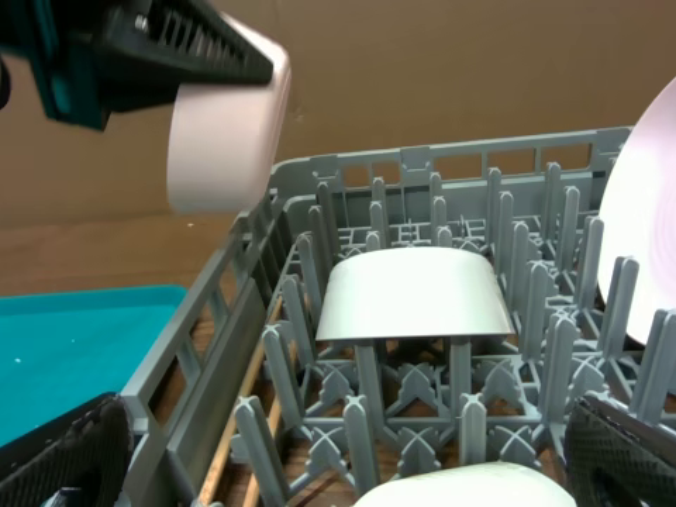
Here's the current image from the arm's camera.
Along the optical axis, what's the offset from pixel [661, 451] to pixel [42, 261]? Roughly 53.6cm.
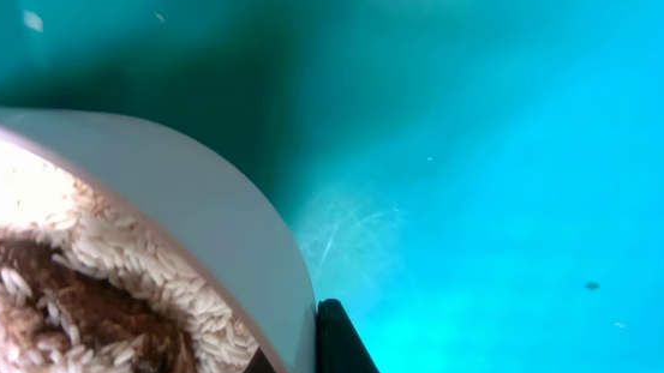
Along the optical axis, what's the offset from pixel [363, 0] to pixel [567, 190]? Roughly 2.9cm.
